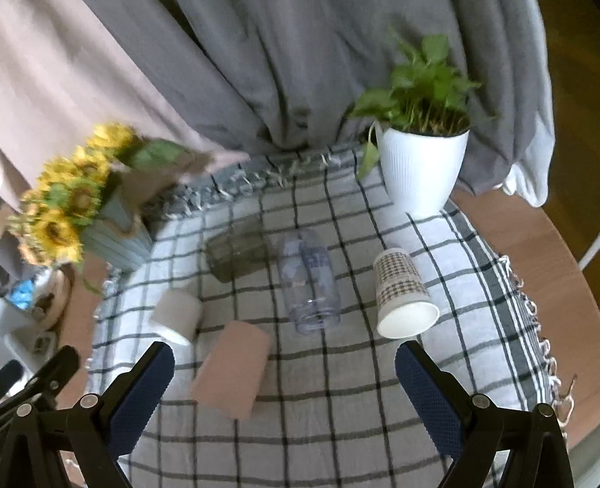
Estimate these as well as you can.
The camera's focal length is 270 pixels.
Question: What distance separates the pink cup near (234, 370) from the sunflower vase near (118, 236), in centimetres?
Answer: About 33 centimetres.

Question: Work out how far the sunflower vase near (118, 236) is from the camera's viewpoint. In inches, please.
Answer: It's roughly 16 inches from the lens.

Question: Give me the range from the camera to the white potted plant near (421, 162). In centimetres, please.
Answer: 32 centimetres, roughly.

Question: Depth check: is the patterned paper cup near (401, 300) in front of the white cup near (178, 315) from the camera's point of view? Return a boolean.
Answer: True

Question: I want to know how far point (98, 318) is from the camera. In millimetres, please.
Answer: 417 millimetres or so.

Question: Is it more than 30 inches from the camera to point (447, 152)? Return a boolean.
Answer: False

